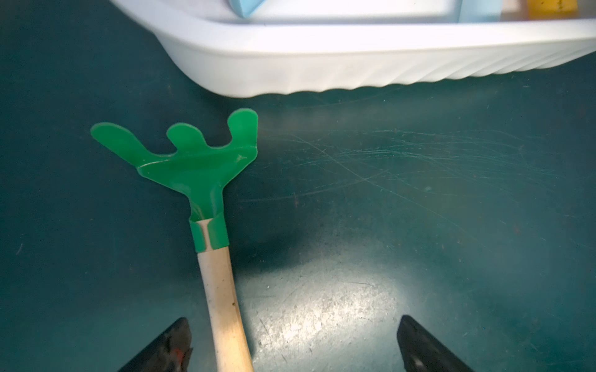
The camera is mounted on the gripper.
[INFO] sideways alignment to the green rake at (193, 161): Left by 62mm.
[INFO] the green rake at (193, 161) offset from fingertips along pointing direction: 59mm.
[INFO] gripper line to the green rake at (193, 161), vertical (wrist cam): Up by 47mm.
